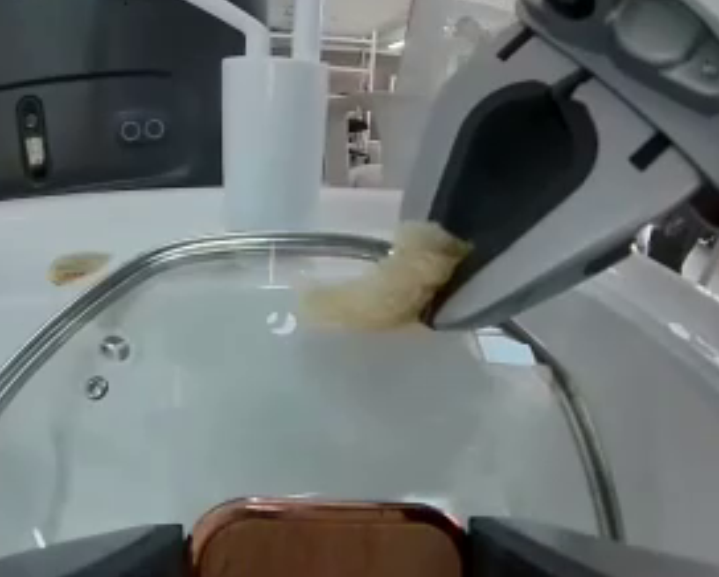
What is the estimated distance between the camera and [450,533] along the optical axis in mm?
87

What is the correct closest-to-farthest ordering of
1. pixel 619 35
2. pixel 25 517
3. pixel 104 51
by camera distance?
1. pixel 619 35
2. pixel 25 517
3. pixel 104 51

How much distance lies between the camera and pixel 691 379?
6.80 inches

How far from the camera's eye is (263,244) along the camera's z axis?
21.1 centimetres

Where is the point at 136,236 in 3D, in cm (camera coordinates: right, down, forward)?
(-15.4, -3.8, 25.0)

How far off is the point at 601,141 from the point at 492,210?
0.185 ft

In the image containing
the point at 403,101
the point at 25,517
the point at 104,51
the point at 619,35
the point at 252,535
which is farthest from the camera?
the point at 403,101

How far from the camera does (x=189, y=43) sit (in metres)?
0.378

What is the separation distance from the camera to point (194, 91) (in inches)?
15.79

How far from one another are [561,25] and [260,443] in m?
0.268

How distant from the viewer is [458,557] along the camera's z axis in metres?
0.084

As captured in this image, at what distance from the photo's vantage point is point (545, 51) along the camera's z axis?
12.9 cm

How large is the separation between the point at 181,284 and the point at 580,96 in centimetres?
19.9

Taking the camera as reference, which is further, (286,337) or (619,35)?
(286,337)

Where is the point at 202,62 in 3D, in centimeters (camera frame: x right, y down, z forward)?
(-16.9, -25.5, 39.3)

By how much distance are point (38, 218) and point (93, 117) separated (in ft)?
0.601

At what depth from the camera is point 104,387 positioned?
0.683ft

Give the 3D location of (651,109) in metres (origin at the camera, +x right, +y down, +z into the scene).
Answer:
(0.089, -0.055, 0.104)

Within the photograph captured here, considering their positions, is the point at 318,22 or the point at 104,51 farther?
the point at 104,51

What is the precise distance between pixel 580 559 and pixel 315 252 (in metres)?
0.190

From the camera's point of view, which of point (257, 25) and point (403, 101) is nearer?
point (257, 25)

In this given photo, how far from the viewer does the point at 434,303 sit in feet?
0.483

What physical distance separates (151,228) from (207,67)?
252mm
